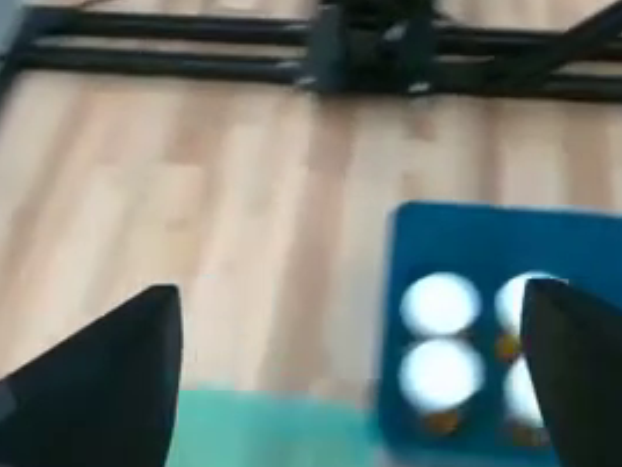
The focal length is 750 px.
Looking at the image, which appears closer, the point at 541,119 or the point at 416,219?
the point at 416,219

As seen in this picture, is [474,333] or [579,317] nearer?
[579,317]

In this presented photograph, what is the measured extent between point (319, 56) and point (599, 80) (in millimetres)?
260

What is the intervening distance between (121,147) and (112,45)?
0.147 metres

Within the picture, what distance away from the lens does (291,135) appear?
697mm

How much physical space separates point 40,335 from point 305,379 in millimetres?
215

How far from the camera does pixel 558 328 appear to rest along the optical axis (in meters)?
0.095

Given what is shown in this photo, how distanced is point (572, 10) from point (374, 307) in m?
0.402

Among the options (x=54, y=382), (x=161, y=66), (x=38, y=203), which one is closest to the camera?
(x=54, y=382)

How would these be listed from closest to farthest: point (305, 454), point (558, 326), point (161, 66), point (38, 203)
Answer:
point (558, 326)
point (305, 454)
point (38, 203)
point (161, 66)

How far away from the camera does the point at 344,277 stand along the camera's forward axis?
0.608 m

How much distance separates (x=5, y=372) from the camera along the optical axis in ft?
1.896

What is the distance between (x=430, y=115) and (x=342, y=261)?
17.9 cm

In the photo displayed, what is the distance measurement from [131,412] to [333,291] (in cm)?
52.0

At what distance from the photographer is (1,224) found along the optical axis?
2.161ft

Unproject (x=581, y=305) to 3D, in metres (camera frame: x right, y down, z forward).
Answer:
(0.034, 0.009, 0.096)

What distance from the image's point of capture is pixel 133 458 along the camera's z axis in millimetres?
85

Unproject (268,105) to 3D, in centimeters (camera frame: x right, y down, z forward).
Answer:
(-4.2, -12.4, 72.0)

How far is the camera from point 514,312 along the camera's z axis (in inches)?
19.94

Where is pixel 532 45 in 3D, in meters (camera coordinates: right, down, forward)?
(0.208, -0.178, 0.708)

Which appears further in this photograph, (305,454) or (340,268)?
(340,268)

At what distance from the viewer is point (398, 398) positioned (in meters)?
0.533

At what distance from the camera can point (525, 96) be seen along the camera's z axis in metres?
0.705
